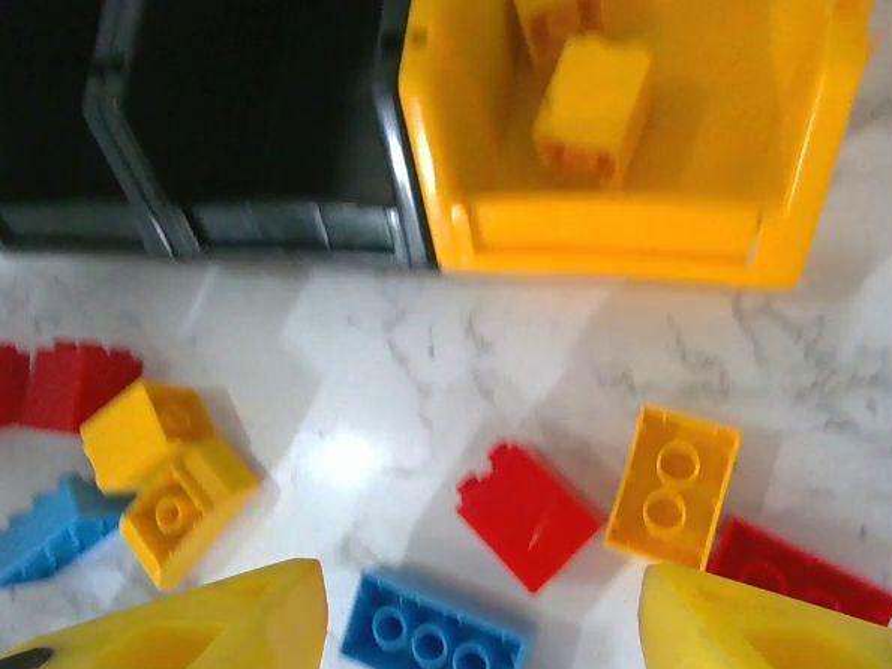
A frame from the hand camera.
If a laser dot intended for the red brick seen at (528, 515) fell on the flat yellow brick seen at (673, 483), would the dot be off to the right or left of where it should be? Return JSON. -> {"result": "right"}
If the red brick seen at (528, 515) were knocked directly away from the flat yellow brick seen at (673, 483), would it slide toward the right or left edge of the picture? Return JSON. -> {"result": "left"}
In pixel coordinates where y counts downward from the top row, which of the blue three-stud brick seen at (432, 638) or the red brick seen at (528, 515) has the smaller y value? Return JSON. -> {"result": "the red brick"}
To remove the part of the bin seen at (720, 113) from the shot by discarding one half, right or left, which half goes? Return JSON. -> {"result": "right"}
